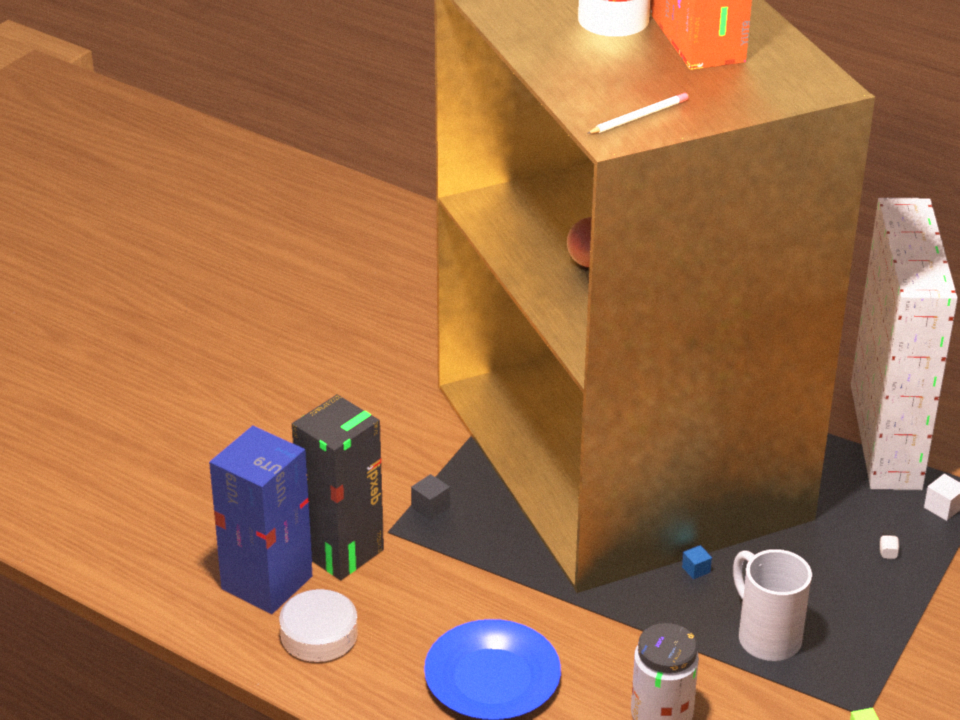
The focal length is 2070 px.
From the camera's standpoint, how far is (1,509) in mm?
2458

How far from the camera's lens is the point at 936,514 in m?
2.457

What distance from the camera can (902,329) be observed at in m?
2.344

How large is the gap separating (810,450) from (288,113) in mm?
2297

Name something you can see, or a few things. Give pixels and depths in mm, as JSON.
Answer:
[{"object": "pen", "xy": [639, 113], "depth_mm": 2055}]

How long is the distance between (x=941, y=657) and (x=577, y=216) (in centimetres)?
65.2

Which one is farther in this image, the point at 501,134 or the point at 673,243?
the point at 501,134

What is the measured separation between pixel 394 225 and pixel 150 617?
822 mm

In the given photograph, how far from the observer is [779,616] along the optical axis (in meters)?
2.225

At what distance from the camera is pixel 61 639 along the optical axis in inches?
125.79

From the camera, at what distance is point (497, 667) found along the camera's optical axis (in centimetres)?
225.4

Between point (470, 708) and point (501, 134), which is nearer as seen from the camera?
point (470, 708)

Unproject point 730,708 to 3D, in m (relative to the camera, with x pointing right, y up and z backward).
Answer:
(0.268, -0.373, -2.215)

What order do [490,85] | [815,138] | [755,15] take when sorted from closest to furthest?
1. [815,138]
2. [755,15]
3. [490,85]

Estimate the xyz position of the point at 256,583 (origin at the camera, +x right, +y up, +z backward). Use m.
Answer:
(-0.249, -0.249, -2.306)

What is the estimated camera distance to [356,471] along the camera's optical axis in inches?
90.30

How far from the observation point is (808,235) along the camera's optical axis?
2.169 meters

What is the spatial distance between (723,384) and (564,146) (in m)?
0.410
